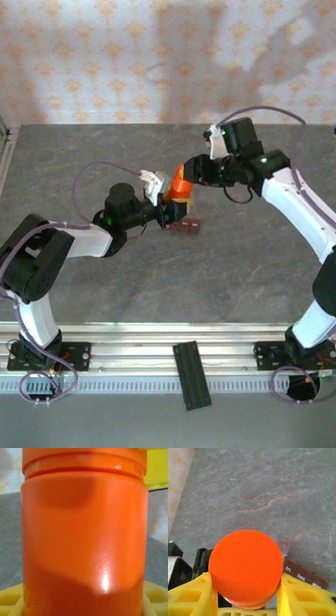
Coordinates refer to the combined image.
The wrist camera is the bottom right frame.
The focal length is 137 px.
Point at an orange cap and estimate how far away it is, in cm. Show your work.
Location: (245, 565)
Endpoints: (210, 556), (280, 579)
Size in the image = √((280 − 210)² + (579 − 556)²) = 74 px
Actual size ≈ 4.7 cm
Distance = focal length × actual size / size in the image = 137 × 4.7 / 74 = 8.7 cm
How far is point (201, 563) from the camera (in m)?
0.176
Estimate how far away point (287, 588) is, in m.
0.071
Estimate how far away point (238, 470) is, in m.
0.435
